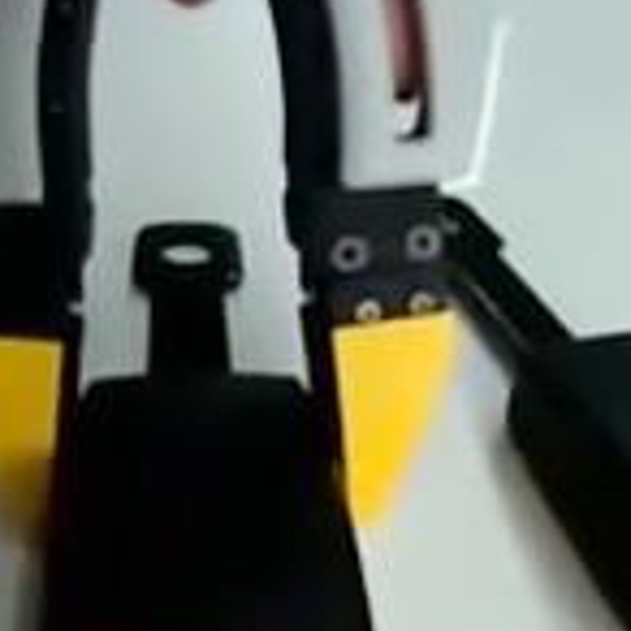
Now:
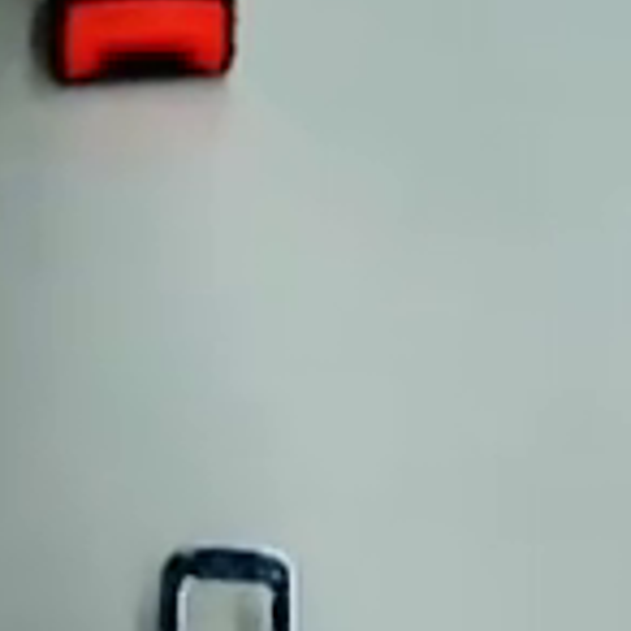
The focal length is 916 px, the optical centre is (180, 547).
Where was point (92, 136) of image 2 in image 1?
out of view
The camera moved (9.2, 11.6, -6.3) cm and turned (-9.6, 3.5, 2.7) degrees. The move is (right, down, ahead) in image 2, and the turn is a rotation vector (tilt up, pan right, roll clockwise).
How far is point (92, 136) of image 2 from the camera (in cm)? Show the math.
Same point in image 1: out of view, so can't triangulate
Estimated depth ≈ 21.1 cm
